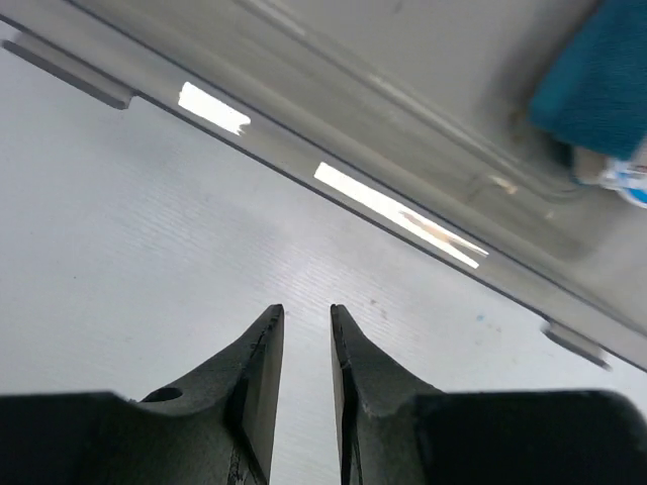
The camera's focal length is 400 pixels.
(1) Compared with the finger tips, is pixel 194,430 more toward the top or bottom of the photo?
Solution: Bottom.
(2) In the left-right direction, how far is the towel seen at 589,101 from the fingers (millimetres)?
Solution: 128 millimetres to the right.
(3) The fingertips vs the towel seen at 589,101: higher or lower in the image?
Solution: Lower.
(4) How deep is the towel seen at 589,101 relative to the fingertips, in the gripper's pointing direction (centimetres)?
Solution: 9 centimetres.
